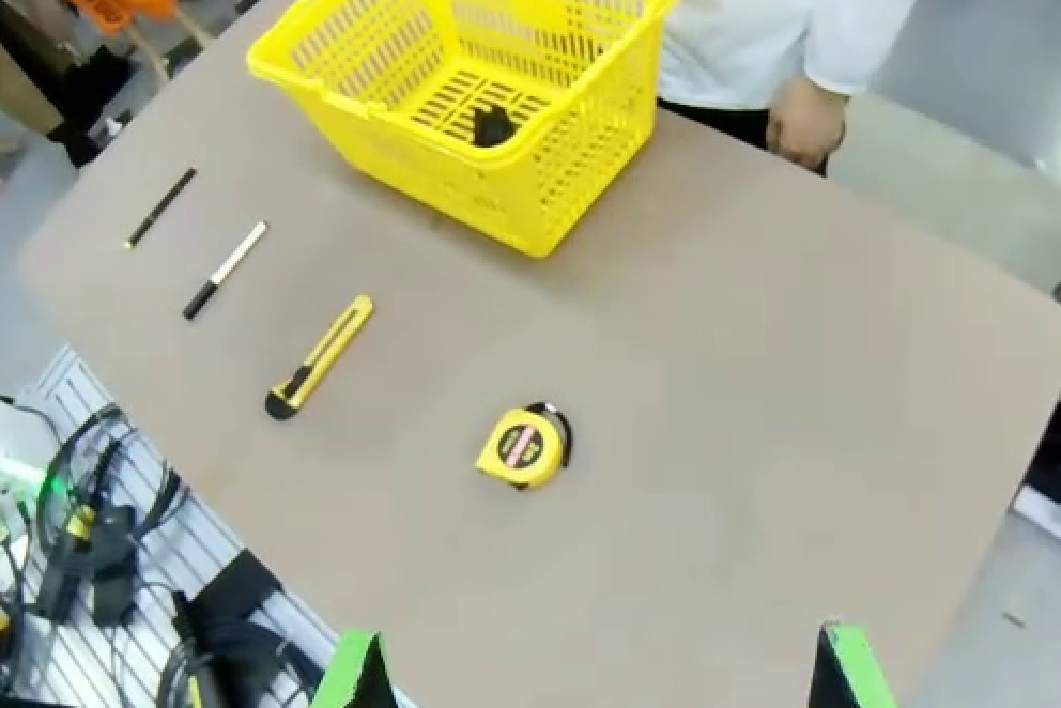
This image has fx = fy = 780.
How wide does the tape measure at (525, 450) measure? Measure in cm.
6.4 cm
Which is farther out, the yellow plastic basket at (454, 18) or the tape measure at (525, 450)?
the yellow plastic basket
